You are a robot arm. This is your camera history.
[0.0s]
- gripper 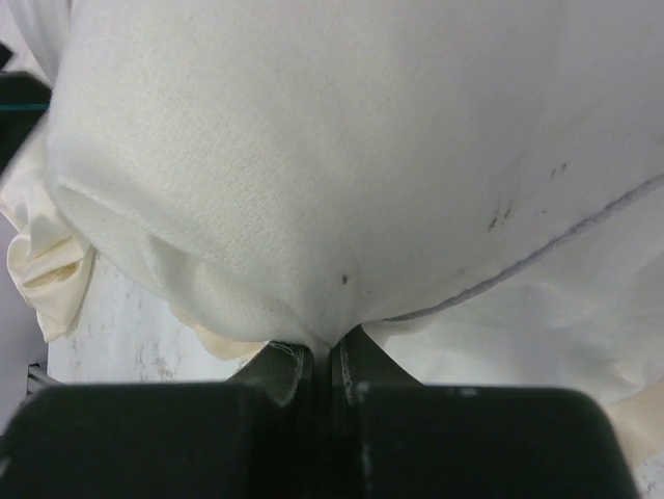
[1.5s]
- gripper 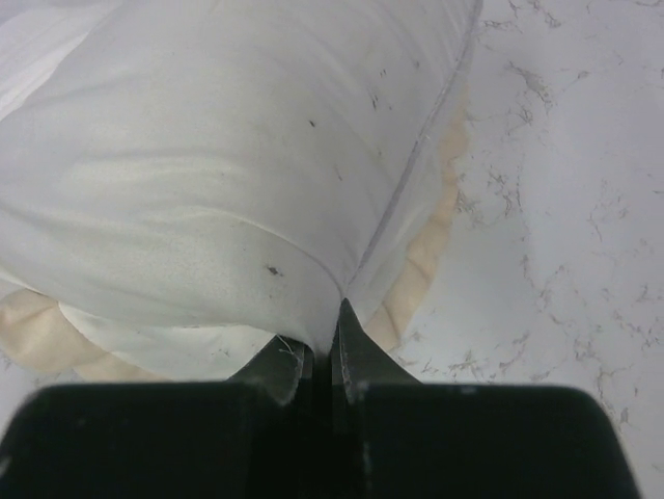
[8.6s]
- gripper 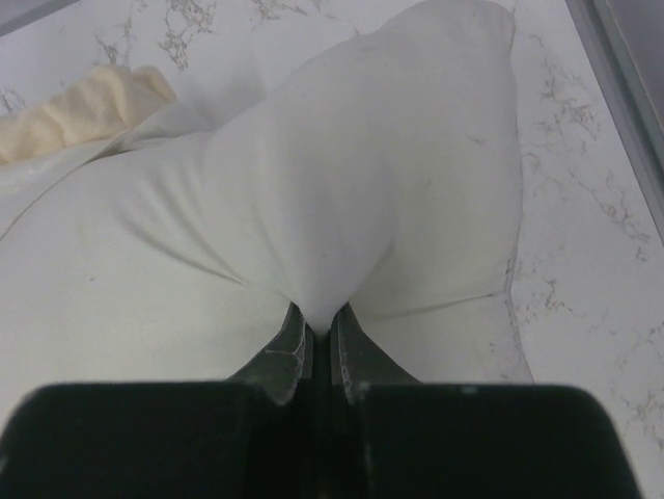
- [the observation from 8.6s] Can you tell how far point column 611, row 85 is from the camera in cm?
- Around 34.3 centimetres.
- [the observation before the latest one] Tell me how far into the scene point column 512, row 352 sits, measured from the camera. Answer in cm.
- I'd say 35.5 centimetres.
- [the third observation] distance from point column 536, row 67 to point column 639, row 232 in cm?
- Looks like 16.4 centimetres.
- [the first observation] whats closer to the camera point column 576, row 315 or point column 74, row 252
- The nearer one is point column 576, row 315.
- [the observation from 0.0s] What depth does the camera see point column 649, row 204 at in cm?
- About 20.0 centimetres from the camera.
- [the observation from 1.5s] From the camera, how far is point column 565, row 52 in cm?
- That's 43.2 centimetres.
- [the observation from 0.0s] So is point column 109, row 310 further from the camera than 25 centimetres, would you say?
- yes
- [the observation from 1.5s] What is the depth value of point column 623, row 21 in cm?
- Its depth is about 42.9 centimetres.
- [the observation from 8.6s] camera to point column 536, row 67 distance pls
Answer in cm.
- Point column 536, row 67 sits about 35.3 centimetres away.
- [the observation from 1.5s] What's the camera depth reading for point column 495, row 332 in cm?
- 36.3 centimetres, roughly.
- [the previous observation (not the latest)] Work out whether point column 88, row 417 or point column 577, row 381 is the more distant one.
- That's point column 577, row 381.
